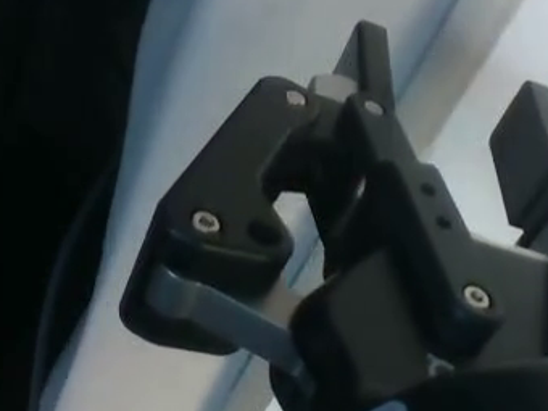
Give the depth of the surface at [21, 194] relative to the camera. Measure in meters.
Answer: 1.371 meters
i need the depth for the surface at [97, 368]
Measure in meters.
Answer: 0.436 meters
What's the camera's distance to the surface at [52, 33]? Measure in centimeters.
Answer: 123.0 centimeters
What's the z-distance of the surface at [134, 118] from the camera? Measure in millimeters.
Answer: 377 millimeters
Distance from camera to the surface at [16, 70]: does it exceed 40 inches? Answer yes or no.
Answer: yes
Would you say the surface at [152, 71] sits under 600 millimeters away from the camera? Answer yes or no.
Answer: yes
